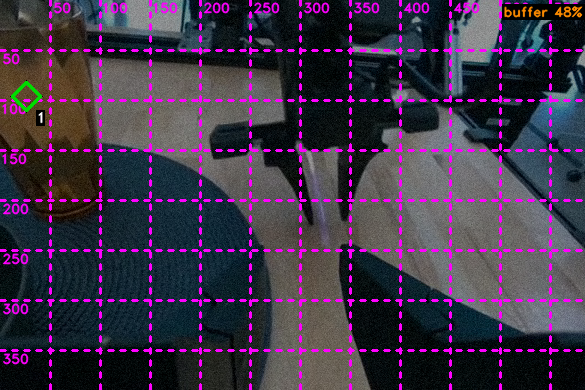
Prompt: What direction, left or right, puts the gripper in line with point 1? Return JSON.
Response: {"answer": "left"}

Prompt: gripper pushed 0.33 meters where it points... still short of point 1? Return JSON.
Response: {"answer": false}

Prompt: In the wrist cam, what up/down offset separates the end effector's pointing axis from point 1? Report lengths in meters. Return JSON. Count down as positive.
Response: {"down_m": -0.036}

